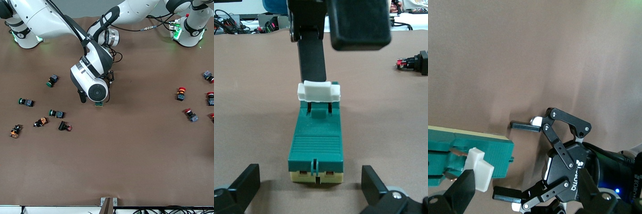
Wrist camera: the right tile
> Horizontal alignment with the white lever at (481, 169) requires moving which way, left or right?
Left
